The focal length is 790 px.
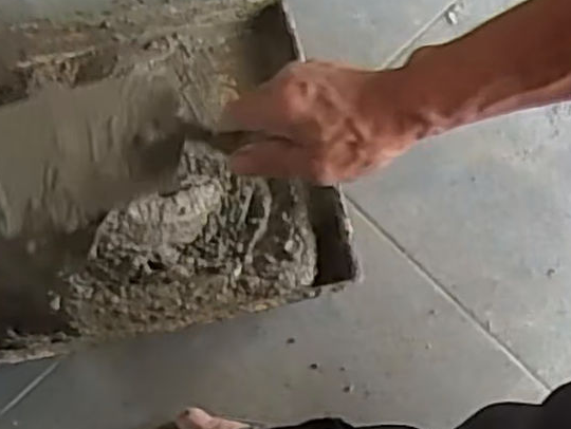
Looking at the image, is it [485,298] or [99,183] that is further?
[485,298]

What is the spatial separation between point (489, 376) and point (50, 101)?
0.414 metres

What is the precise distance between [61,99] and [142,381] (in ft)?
0.861

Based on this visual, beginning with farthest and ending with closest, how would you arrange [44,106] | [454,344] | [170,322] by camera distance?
[454,344]
[170,322]
[44,106]

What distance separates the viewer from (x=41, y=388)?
0.641m

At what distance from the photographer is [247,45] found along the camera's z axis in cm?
73.1

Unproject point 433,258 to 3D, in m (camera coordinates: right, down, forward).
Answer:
(0.128, 0.038, 0.691)

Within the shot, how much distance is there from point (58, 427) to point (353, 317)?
260 mm

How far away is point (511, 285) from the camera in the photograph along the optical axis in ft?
2.254

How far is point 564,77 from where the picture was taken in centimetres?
43.9

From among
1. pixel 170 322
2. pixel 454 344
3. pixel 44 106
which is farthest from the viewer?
pixel 454 344

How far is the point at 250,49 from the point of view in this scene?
2.405 ft

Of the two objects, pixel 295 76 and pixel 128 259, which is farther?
pixel 128 259

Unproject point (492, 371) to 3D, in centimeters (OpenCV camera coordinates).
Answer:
(17.3, 13.2, 66.3)

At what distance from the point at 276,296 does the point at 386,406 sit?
13.0cm

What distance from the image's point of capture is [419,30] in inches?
30.03

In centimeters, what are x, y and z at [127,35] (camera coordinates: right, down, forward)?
(-13.8, -15.6, 69.9)

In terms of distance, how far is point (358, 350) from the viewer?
0.660m

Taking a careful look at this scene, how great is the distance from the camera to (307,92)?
0.494m

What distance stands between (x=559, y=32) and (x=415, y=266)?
0.292m

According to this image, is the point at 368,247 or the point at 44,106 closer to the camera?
the point at 44,106

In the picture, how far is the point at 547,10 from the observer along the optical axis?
445 millimetres

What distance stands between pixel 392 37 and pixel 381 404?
1.120 feet
